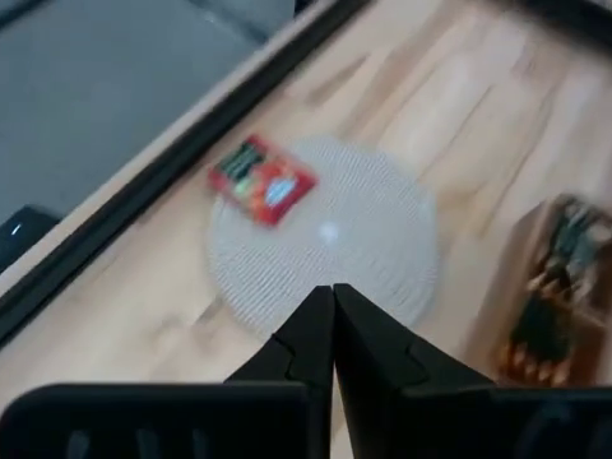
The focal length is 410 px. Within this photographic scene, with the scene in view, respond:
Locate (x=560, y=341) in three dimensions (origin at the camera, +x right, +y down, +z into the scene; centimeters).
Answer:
(16.8, 7.4, 27.3)

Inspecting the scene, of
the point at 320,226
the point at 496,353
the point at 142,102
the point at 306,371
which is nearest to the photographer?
the point at 306,371

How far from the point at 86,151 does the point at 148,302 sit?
119.6cm

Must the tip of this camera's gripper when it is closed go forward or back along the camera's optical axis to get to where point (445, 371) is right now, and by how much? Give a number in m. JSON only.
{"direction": "back", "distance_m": 0.047}

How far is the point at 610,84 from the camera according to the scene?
19.05 inches

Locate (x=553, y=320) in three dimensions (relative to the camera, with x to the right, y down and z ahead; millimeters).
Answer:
(166, 61, 278)

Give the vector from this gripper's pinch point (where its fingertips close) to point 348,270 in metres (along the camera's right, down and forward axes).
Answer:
(0.027, 0.013, 0.227)

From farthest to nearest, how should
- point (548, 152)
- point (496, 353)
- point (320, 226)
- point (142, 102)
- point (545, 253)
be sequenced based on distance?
point (142, 102) > point (548, 152) > point (320, 226) > point (545, 253) > point (496, 353)

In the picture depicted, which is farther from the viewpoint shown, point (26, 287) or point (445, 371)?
point (26, 287)

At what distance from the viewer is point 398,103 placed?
0.43m

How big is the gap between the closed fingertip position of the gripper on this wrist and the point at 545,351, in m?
0.22

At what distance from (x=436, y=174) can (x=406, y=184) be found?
0.137ft

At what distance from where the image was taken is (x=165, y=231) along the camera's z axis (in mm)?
339

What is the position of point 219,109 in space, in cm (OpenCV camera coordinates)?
(-7.9, -11.1, 37.8)

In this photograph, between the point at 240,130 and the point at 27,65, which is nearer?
the point at 240,130

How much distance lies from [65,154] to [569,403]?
1.51 m

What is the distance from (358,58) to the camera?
1.486 ft

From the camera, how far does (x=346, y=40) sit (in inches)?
18.23

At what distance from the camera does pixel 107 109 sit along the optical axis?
54.75 inches

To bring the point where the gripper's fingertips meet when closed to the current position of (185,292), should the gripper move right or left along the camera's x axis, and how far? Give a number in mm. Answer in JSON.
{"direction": "left", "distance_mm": 102}

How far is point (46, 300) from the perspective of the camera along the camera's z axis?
30.0cm

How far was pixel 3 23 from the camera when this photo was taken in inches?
59.20

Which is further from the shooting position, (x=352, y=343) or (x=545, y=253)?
(x=545, y=253)

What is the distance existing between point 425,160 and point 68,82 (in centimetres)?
146.4

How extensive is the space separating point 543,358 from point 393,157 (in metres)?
0.21

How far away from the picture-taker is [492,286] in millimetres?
354

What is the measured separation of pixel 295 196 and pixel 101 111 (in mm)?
1292
